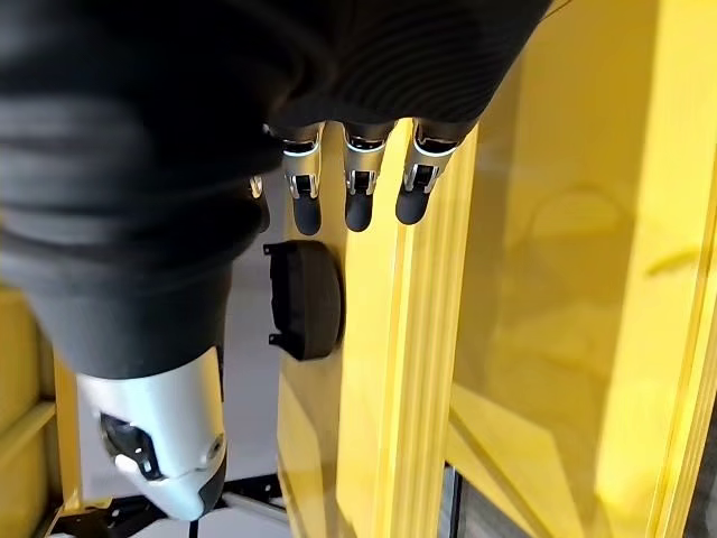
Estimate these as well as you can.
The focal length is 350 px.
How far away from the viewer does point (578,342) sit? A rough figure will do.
47 cm
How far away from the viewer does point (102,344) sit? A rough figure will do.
6 cm
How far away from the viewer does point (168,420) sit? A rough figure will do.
7 cm
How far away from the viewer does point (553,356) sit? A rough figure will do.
50 cm
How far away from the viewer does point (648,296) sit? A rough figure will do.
39 cm
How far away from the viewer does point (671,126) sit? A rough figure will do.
37 cm
